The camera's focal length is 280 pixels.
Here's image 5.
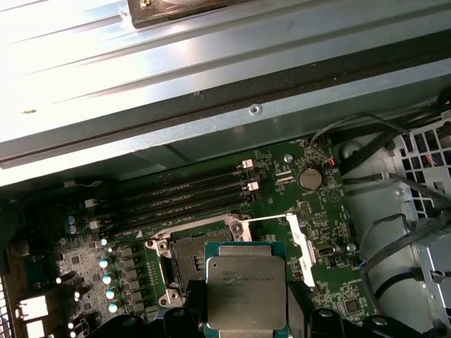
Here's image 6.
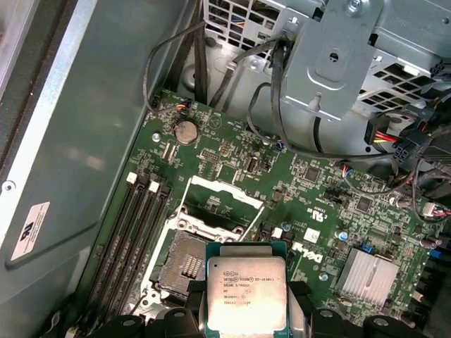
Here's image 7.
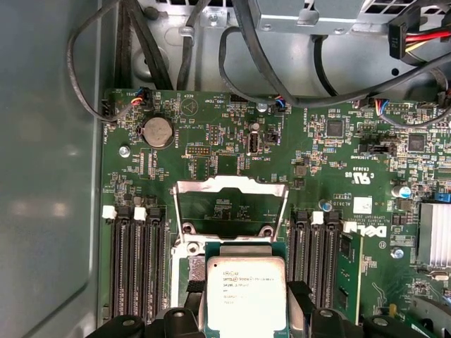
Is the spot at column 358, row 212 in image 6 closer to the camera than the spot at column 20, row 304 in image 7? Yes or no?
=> no
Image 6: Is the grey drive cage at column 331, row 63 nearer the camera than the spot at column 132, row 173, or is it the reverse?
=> grey drive cage at column 331, row 63
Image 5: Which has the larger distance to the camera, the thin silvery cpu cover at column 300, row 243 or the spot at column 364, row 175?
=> spot at column 364, row 175
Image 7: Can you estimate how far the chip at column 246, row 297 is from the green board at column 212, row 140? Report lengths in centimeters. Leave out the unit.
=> 10.2
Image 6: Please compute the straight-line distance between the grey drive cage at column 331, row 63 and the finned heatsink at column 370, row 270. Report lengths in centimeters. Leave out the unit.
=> 19.1
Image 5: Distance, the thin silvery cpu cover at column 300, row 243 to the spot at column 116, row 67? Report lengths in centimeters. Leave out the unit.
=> 25.1
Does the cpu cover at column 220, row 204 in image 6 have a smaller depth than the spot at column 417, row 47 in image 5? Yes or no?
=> no
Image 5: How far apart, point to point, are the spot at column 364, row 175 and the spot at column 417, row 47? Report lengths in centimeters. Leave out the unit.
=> 17.9
